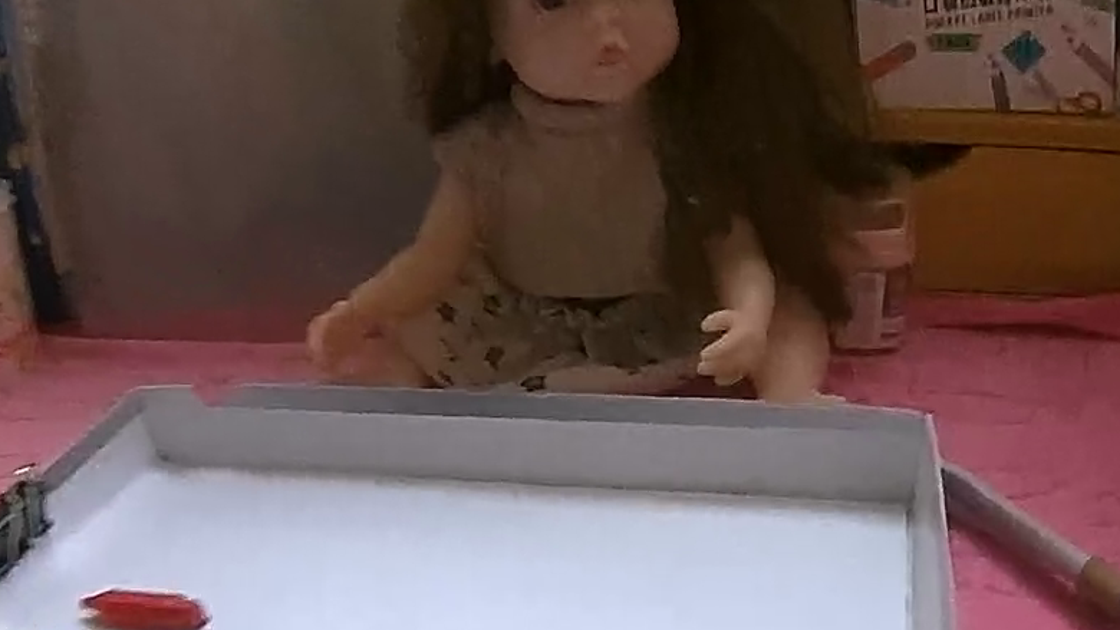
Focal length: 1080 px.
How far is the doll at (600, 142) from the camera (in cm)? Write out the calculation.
Physical size ~ 16.8 cm
Edge pixels: (416, 87), (827, 210)
Size in pixels = sqrt((827 - 416)**2 + (210 - 87)**2) = 429 px
Distance = focal length * physical size / size in pixels = 1080 * 16.8 / 429 = 42.3 cm
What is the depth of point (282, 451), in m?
0.398
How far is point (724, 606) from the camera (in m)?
0.312
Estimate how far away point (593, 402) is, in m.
0.358
